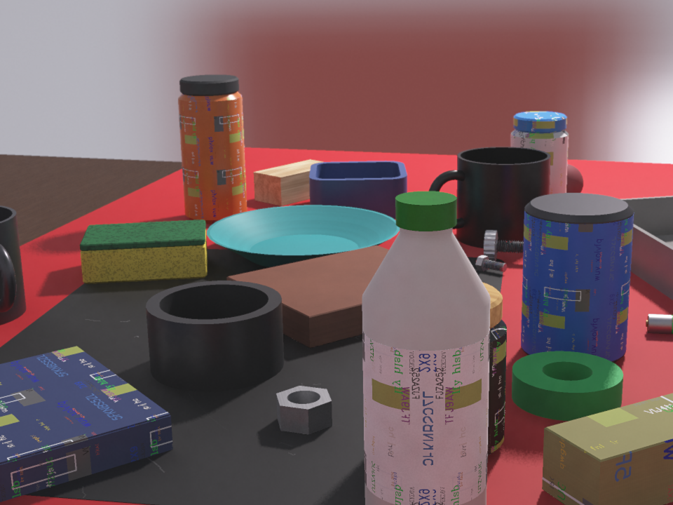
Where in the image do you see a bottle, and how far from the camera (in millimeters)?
(425, 364), 525 millimeters

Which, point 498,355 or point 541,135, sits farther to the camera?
point 541,135

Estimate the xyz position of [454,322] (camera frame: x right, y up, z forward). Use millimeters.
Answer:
(56, -33, 521)

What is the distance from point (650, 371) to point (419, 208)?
0.306 m

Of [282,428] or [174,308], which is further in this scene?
[174,308]

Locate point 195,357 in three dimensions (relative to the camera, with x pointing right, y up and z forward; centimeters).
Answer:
(-9.3, -7.0, 72.5)

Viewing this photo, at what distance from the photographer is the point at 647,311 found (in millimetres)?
868

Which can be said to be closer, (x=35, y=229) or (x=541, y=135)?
(x=541, y=135)

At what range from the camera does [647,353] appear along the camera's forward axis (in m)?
0.782

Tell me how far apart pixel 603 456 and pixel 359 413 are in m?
0.187

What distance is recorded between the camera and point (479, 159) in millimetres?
1103

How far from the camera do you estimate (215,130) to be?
1127 millimetres

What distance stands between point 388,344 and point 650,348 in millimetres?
332

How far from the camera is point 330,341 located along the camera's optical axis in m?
0.812

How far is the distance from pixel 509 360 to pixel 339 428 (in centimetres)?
16.1

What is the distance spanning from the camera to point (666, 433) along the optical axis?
57.3 cm

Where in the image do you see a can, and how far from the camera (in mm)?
(576, 274), 733 mm

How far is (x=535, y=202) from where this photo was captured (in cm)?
76.2

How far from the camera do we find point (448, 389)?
52.9 centimetres
